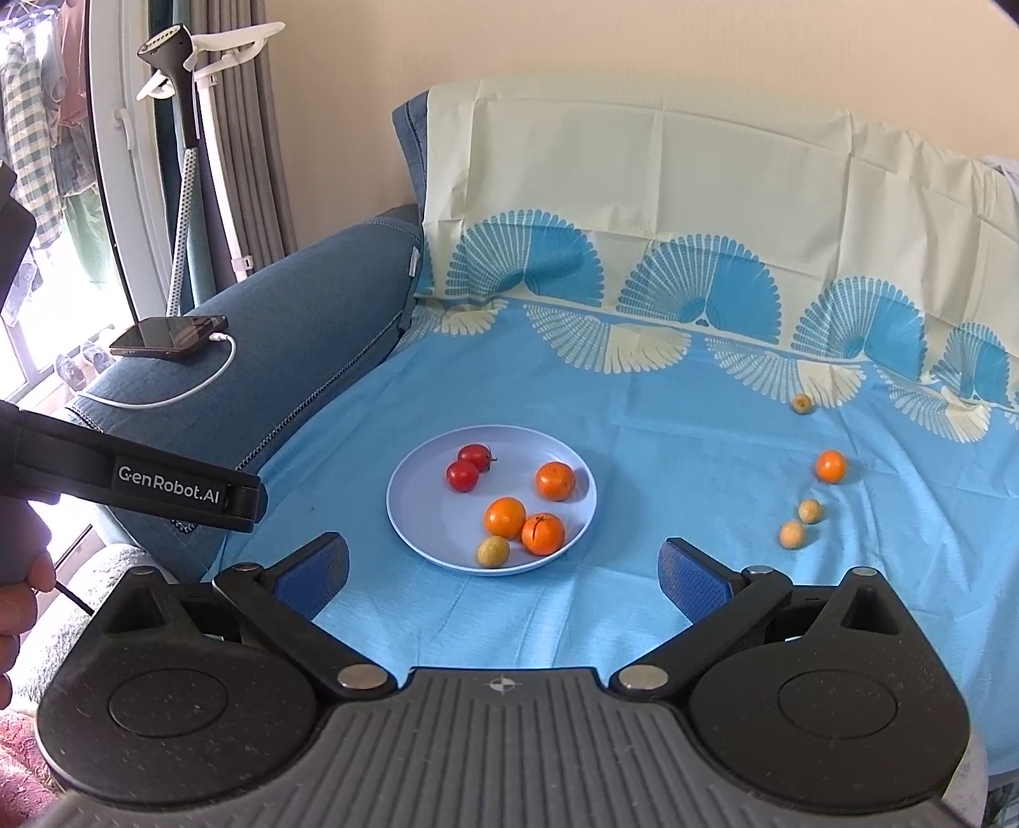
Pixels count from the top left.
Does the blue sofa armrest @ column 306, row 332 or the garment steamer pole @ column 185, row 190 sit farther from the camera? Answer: garment steamer pole
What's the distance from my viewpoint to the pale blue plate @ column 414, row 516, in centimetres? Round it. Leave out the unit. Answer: 44
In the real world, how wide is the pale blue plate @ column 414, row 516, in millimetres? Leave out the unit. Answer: 198
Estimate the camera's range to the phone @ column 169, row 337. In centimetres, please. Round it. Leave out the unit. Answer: 41
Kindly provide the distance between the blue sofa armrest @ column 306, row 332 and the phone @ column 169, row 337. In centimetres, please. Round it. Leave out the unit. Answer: 17
